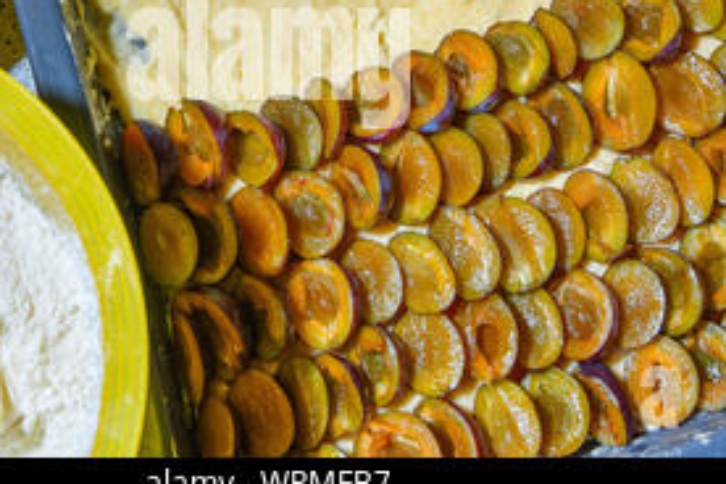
The direct distance between the sliced plum at [619, 101] and pixel [395, 385] works out to 144 mm.
In the real scene, pixel [622, 59] and pixel [687, 138] are separated by 43 mm, point to point.
The range from the camera to the sliced plum at [619, 101] is 616 mm.
Looking through the camera, pixel [627, 77] is about 613 mm away.
In camera coordinates, pixel [395, 385] has a depth of 578 mm.
